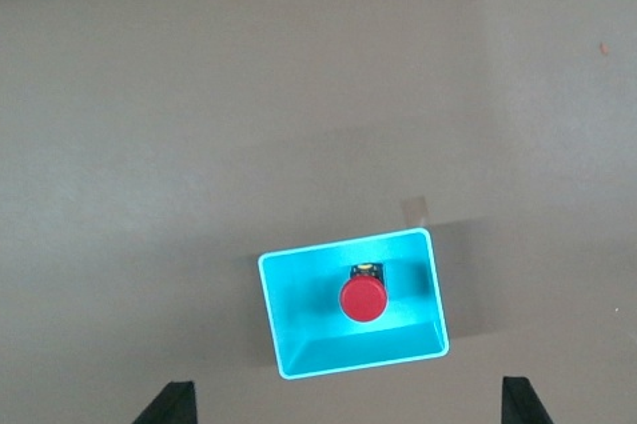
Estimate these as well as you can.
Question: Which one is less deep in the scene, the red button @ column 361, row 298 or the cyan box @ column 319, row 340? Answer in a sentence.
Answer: Of the red button @ column 361, row 298 and the cyan box @ column 319, row 340, the camera is closer to the red button.

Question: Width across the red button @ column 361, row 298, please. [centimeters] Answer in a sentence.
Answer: The real width of the red button @ column 361, row 298 is roughly 3.6cm.

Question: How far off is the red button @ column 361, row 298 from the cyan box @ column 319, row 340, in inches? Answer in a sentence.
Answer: The distance separating the cyan box @ column 319, row 340 and the red button @ column 361, row 298 is roughly 4.1in.

